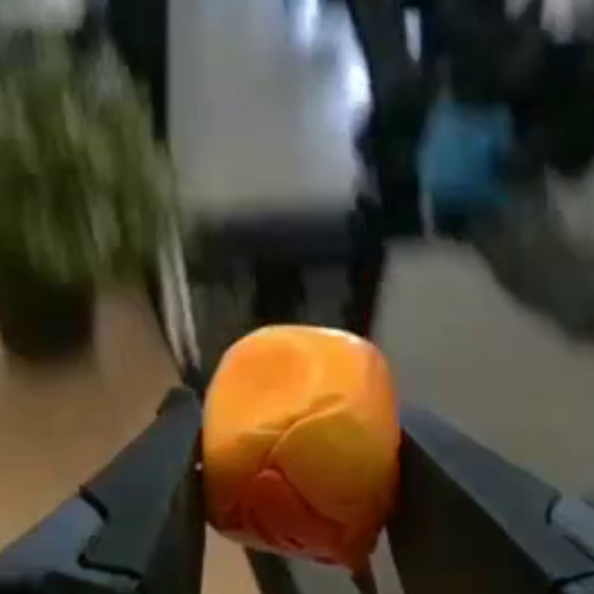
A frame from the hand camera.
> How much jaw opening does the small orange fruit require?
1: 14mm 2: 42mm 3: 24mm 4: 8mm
3: 24mm
